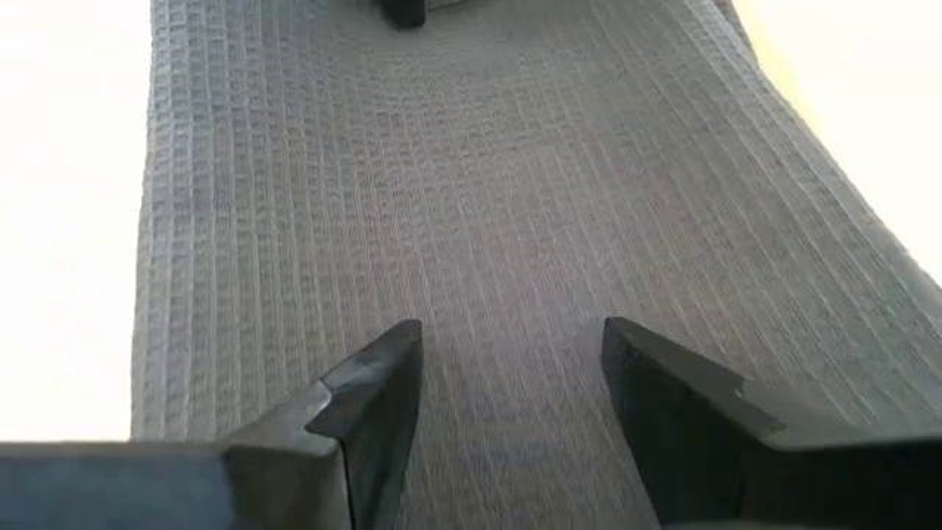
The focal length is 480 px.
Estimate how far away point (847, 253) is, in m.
0.125
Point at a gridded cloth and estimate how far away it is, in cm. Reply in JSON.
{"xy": [524, 170], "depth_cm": 14.4}
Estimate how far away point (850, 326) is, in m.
0.118
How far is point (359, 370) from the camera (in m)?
0.078
